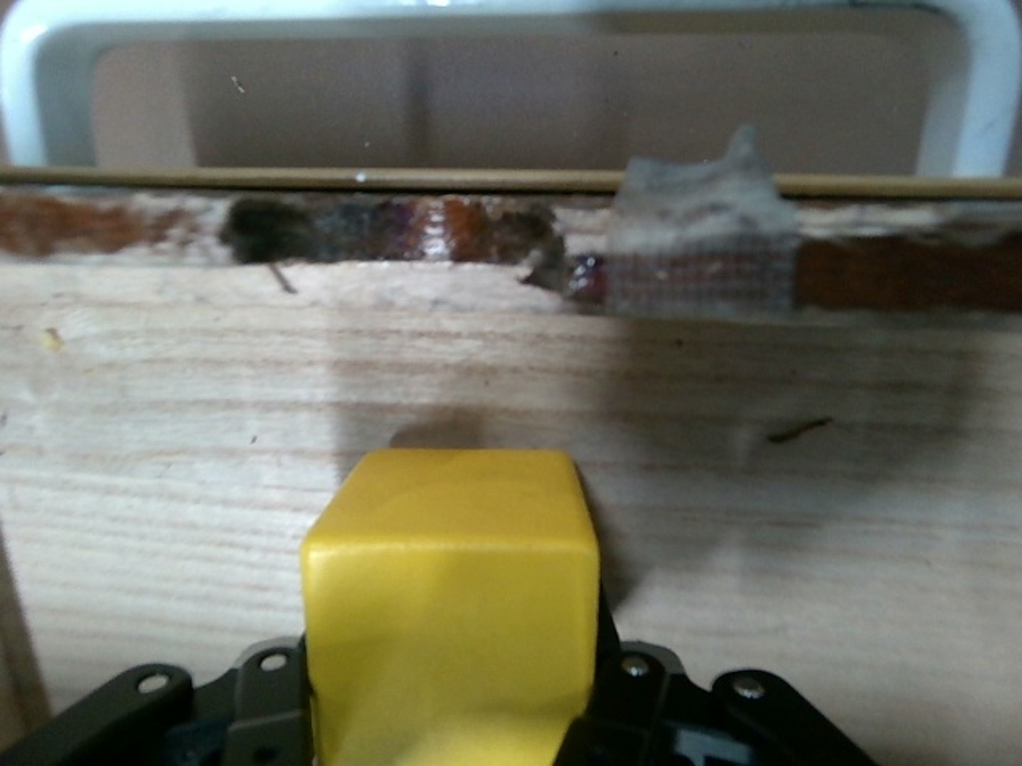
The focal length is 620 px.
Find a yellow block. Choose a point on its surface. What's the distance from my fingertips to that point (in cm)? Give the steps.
Where the fingertips would meet: pixel (474, 610), depth ≈ 16.4 cm
Yellow block: pixel (452, 559), depth ≈ 10.6 cm
Forward = object depth - fingertip depth = 10.6 - 16.4 = -5.8 cm
Right of the fingertips ≈ 0.0 cm
Down from the fingertips ≈ -3.0 cm
Straight-line distance = sqrt(forward^2 + right^2 + down^2) = sqrt((-5.8)^2 + 0.0^2 + (-3.0)^2) = 6.5 cm
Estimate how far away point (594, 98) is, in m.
0.23
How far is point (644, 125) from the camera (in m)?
0.23
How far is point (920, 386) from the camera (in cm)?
13.9
